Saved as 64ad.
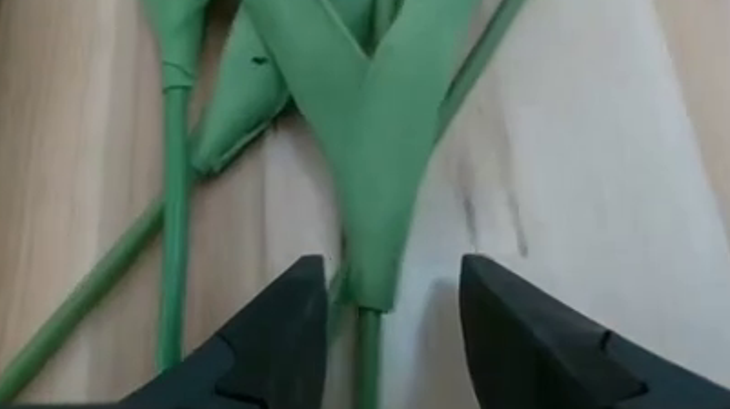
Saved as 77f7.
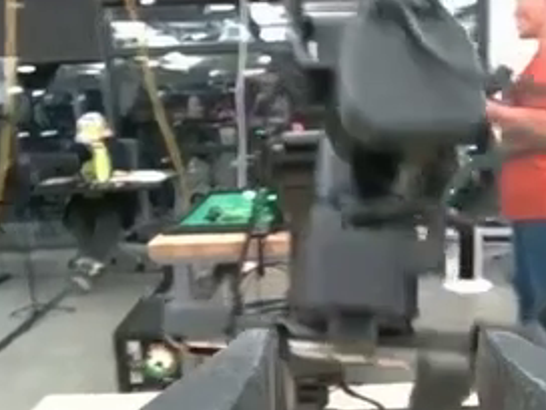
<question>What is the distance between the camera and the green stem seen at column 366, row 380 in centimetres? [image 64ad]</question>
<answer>~10.9 cm.</answer>
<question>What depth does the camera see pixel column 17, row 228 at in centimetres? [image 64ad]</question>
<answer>~11.5 cm.</answer>
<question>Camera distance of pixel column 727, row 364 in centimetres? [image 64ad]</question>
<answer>~11.8 cm.</answer>
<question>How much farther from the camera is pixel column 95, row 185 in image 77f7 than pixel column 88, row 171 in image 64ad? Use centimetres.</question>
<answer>423.0 cm.</answer>
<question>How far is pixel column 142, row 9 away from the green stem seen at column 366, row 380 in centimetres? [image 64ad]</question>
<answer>~9.7 cm.</answer>
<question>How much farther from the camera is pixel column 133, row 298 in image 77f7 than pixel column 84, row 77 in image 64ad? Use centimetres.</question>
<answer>430.3 cm.</answer>
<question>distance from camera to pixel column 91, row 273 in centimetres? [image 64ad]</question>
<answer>~11.2 cm.</answer>
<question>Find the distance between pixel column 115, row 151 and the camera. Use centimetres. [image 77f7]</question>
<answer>~469.1 cm.</answer>
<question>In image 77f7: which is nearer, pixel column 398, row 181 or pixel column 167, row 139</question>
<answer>Pixel column 398, row 181.</answer>
